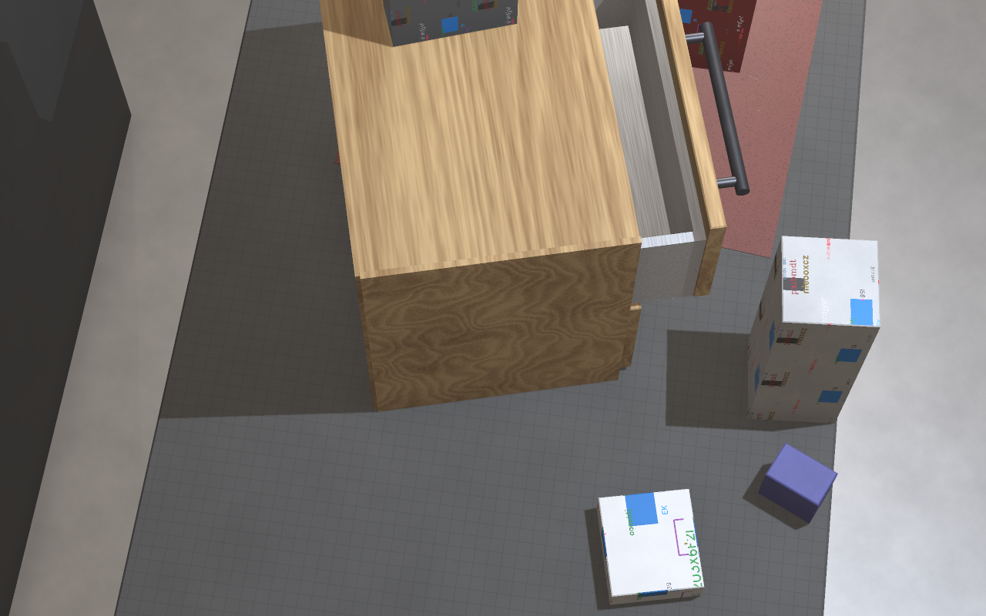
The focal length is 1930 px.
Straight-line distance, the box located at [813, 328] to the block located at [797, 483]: 0.16 m.
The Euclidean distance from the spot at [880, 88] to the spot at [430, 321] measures 1.24 m.
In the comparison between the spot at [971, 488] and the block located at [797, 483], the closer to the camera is the block located at [797, 483].
